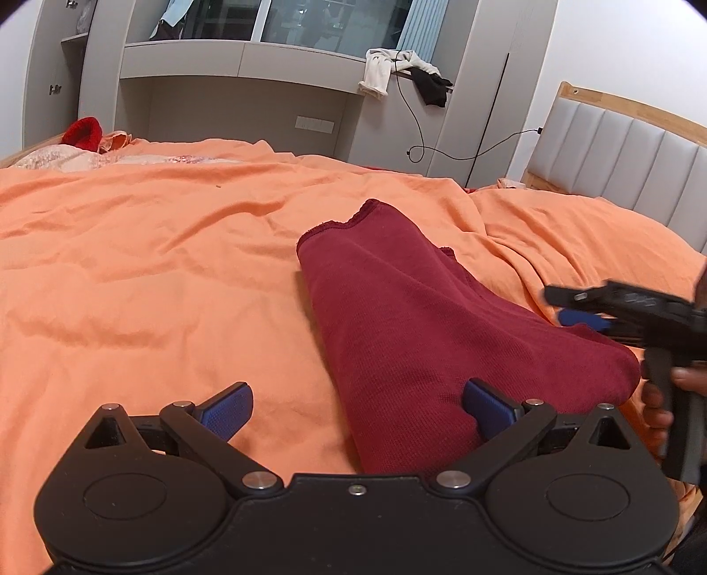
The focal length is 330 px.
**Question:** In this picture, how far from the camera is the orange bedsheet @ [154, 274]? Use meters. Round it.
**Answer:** ~0.25 metres.

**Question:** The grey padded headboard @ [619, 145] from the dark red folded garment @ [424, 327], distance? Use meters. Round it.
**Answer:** ~1.36 metres.

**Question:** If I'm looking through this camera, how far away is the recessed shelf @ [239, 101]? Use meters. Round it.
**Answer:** ~1.78 metres.

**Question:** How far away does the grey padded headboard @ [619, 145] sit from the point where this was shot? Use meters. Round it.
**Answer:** ~0.89 metres.

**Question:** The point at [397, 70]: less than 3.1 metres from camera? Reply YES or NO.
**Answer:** YES.

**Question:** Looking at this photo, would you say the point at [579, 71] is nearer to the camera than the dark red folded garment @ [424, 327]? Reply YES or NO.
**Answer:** NO.

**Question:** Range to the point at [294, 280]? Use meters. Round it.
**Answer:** ~0.30 metres.

